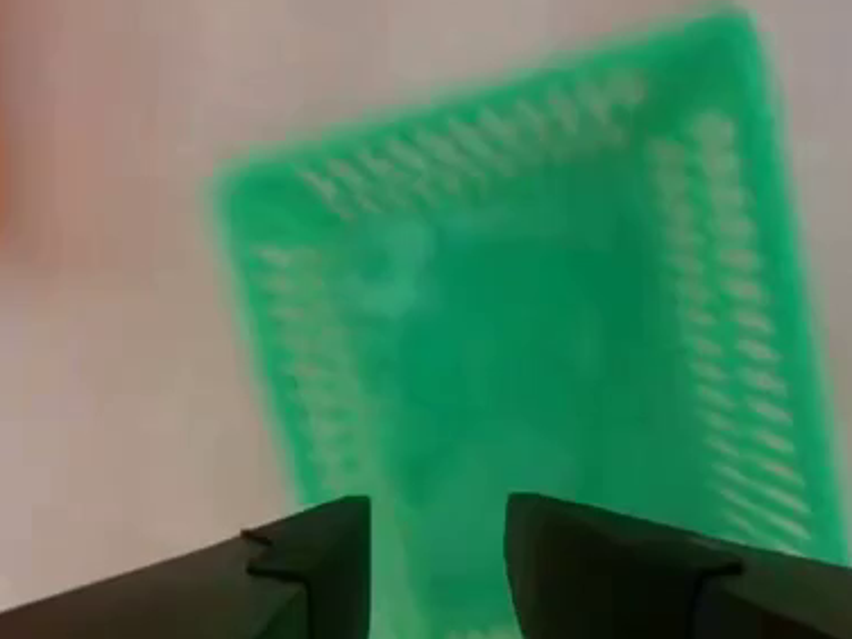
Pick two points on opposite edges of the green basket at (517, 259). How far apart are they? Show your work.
Actual size ≈ 13.3 cm
Edge pixels: (298, 491), (810, 335)
Size in pixels = √((810 − 298)² + (491 − 335)²) = 535 px
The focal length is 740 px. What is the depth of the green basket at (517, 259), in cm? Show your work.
Distance from the camera = focal length × actual size ÷ size in pixels = 740 × 13.3 ÷ 535 = 18.4 cm
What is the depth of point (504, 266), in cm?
18.3
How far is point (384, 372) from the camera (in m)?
0.192
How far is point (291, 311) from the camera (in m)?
0.194
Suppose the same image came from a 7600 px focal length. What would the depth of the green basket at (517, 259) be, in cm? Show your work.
Distance from the camera = focal length × actual size ÷ size in pixels = 7600 × 13.3 ÷ 535 = 188.9 cm
